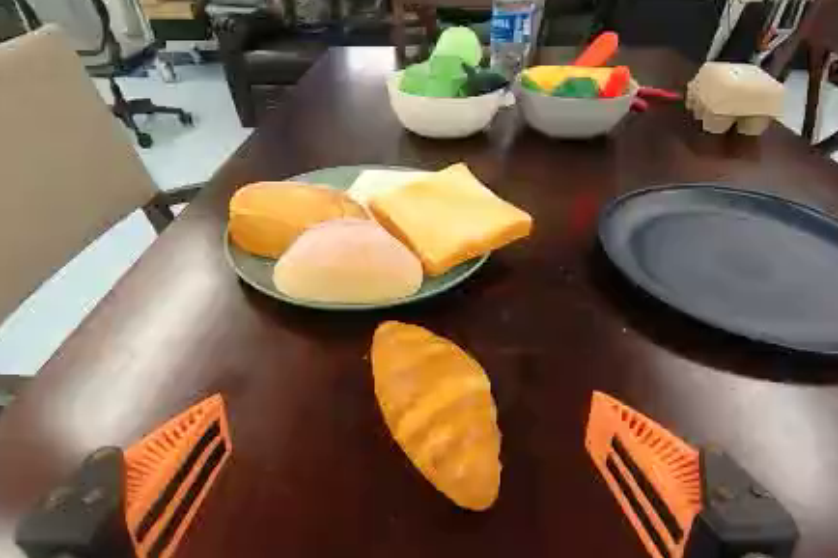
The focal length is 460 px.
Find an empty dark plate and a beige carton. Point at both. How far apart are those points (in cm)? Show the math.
Empty dark plate: pixel (767, 271), depth ~ 40.7 cm
Beige carton: pixel (736, 97), depth ~ 62.2 cm
Offset across the image ~ 29.1 cm
Depth offset = 62.2 - 40.7 = 21.5 cm
Distance = sqrt(offset across the image**2 + depth offset**2) = sqrt(29.1**2 + 21.5**2) = 36.2 cm
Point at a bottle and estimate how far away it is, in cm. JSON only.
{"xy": [514, 16], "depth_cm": 67.6}
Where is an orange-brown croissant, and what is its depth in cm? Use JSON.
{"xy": [439, 416], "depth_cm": 25.0}
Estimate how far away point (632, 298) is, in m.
0.387
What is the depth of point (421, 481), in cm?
26.2
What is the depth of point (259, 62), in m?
2.385
